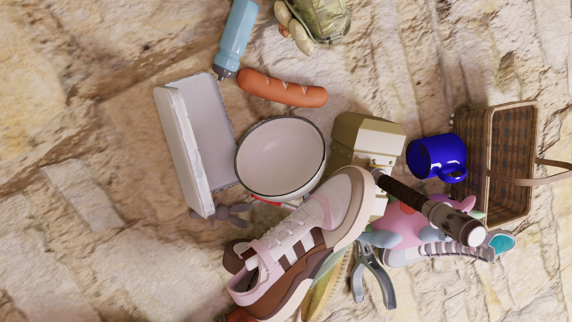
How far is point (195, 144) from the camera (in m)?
0.58
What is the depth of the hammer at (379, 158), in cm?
65.3
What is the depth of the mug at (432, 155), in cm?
80.6
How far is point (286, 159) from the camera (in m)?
0.65
